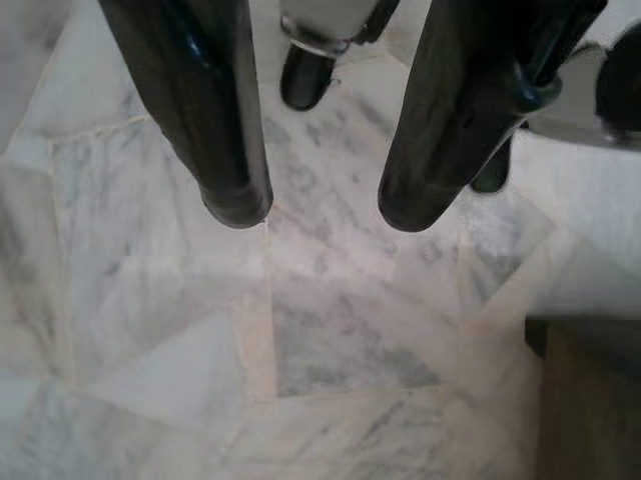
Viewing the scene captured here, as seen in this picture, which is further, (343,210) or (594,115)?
(343,210)

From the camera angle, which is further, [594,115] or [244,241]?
[244,241]

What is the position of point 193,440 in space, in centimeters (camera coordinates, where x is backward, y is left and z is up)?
(-66.4, 22.0, -33.9)

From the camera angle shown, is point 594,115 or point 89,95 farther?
point 89,95

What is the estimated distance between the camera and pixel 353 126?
621 mm

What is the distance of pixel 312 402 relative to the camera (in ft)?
2.196

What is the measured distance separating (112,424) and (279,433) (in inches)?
10.91

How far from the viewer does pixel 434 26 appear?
0.065 m

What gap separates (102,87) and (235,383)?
51.0cm

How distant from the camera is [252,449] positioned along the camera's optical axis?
67.2 cm

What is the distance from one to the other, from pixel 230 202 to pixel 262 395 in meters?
0.640

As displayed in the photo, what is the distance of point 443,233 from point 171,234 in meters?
0.437

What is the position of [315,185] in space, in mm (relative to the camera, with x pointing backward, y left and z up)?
(-629, 14, 84)

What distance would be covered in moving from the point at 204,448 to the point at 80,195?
46.0 centimetres

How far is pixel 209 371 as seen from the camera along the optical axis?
25.71 inches

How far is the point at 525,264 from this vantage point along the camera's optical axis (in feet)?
2.194

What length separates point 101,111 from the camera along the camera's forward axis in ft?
1.974

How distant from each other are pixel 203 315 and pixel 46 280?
25.3 centimetres

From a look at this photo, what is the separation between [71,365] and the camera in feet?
2.105

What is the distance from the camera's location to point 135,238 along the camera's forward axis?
2.059 feet

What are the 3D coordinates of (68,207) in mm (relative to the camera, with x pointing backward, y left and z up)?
(-616, 400, 49)
